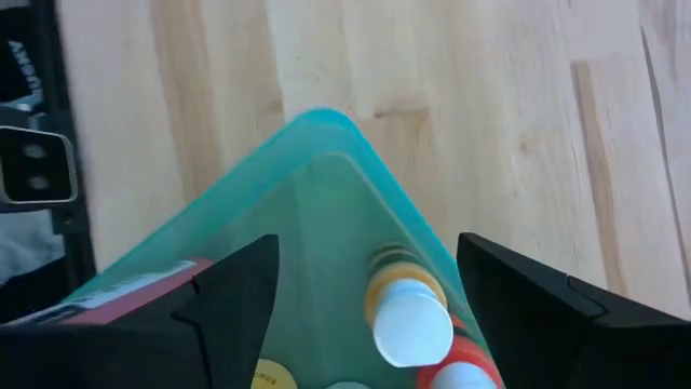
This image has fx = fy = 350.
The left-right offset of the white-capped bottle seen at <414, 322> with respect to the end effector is 0.013 m to the right.
